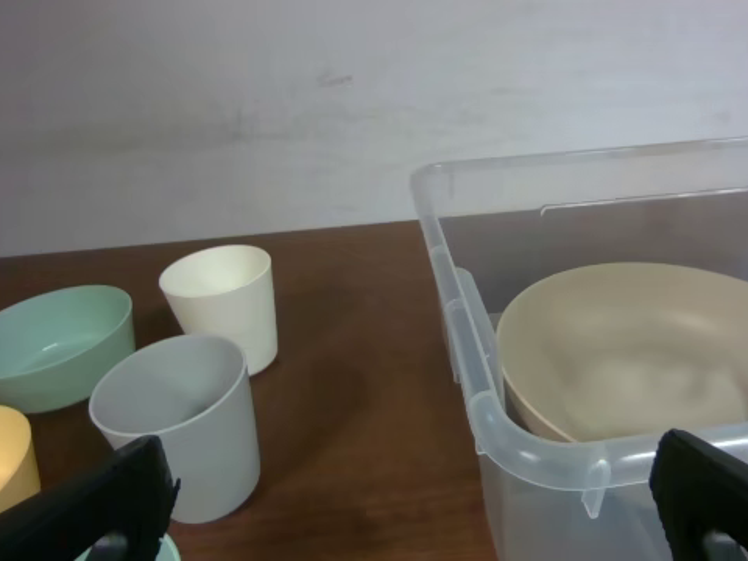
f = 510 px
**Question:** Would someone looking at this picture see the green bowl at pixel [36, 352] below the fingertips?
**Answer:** No

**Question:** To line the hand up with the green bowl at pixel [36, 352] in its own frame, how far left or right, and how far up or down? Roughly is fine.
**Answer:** Left by 31 cm / down by 16 cm

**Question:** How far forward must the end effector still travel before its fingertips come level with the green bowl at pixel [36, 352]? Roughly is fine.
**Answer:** 27 cm

